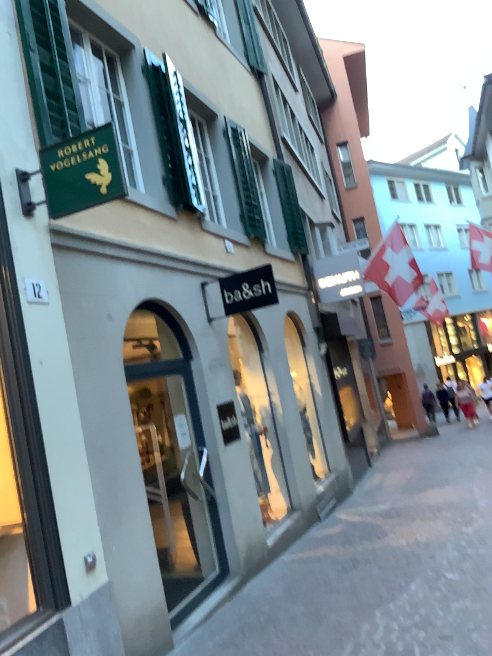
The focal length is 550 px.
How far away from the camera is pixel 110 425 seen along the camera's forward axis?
3.83 meters

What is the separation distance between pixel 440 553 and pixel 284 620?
159cm

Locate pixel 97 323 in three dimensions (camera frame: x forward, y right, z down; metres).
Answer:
(3.98, -1.06, 0.01)

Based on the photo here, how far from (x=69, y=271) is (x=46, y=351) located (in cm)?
66

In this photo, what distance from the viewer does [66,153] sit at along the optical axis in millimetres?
3416

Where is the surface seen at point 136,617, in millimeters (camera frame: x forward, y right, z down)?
(3631, -716, 1949)

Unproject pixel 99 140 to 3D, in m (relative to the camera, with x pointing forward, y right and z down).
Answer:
(3.39, -0.89, -1.10)

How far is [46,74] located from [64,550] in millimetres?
3224

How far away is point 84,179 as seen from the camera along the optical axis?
3344mm

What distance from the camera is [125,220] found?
15.6 ft

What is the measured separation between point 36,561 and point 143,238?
264cm

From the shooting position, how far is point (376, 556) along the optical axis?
4.95 m

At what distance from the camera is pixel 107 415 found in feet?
12.6

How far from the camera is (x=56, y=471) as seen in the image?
322 cm

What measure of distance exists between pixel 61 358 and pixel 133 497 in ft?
3.82

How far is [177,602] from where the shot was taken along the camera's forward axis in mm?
4395

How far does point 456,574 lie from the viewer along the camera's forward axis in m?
4.26
